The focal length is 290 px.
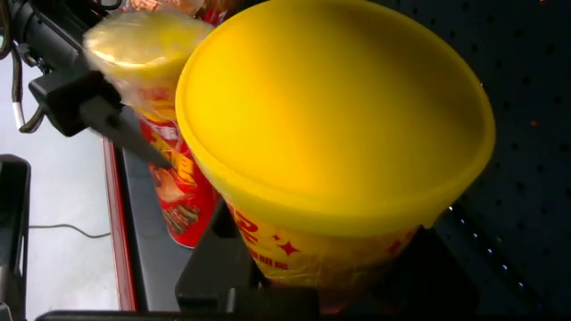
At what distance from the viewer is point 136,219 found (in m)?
0.294

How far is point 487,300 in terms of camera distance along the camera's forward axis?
0.872 feet

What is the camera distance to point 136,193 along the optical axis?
0.313 m

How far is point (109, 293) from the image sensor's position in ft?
3.901

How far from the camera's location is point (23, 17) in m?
0.254

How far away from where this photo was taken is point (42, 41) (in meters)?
0.249

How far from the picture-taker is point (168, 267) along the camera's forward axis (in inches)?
10.56
